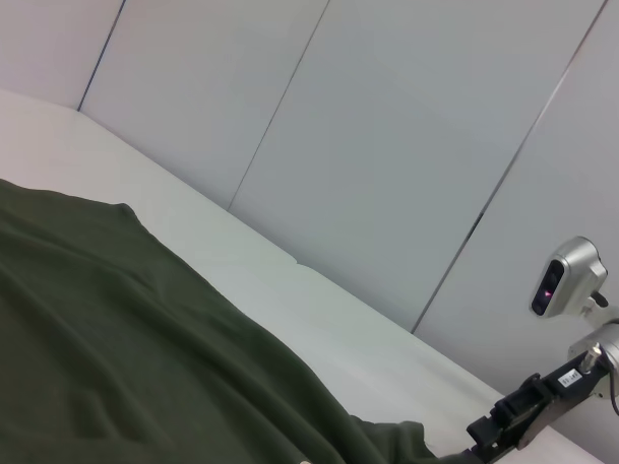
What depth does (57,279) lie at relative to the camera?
1.659 feet

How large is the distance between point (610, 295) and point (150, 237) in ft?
1.939

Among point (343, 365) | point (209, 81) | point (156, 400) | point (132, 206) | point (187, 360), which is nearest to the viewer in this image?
point (156, 400)

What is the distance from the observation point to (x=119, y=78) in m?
1.144

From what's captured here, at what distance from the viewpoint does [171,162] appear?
111.5cm

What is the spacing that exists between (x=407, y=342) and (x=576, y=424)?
0.246 metres

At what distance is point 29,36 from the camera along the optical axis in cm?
102.6

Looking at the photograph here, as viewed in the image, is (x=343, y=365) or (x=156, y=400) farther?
(x=343, y=365)

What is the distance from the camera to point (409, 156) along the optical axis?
36.88 inches

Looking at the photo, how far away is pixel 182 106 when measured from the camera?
110.2cm

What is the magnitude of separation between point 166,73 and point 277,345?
0.703m

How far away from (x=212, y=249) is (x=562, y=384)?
1.478 ft

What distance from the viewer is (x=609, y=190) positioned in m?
0.824

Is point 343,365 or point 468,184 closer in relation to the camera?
point 343,365

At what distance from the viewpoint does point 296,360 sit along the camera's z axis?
0.548m

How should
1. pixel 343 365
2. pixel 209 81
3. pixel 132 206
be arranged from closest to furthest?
pixel 343 365 → pixel 132 206 → pixel 209 81

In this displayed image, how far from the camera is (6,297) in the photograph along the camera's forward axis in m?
0.441

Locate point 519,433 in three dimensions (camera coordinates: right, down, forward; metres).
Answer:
(0.189, 0.181, 0.563)

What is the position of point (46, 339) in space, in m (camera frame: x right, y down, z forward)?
(-0.178, 0.073, 0.420)

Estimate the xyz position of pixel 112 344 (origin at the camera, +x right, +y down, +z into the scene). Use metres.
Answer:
(-0.143, 0.082, 0.451)

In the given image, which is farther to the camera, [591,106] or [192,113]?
[192,113]

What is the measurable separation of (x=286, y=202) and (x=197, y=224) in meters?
0.189

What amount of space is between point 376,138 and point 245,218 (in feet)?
0.867
